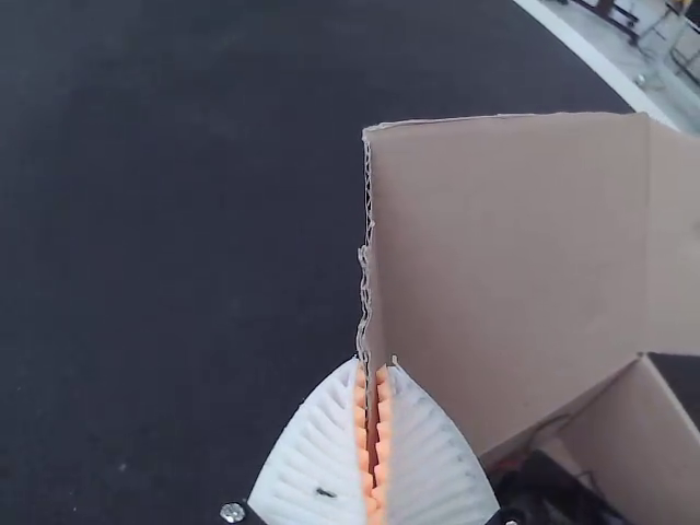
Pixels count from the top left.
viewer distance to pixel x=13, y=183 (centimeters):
34.6
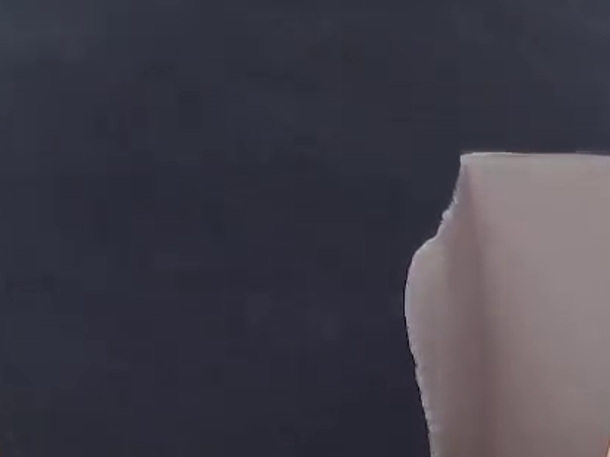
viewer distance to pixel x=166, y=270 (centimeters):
44.3
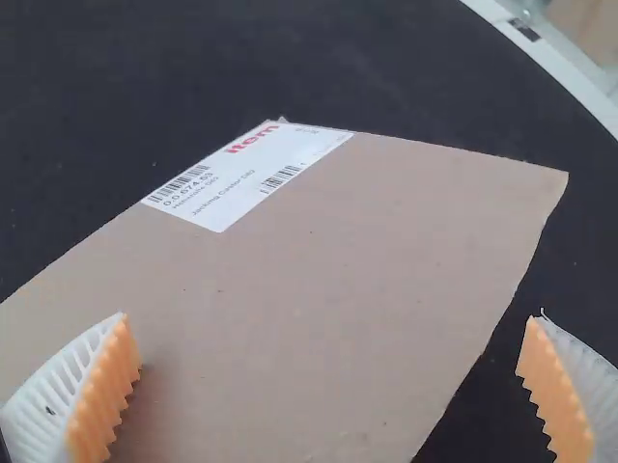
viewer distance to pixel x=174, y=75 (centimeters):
34.9
